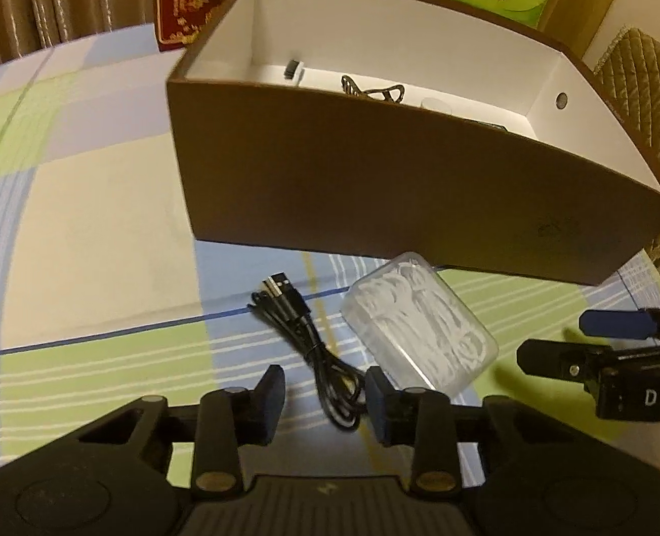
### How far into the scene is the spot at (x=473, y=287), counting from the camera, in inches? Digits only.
10.2

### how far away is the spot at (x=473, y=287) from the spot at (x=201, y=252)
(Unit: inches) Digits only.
7.5

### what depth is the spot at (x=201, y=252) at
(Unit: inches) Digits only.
9.3

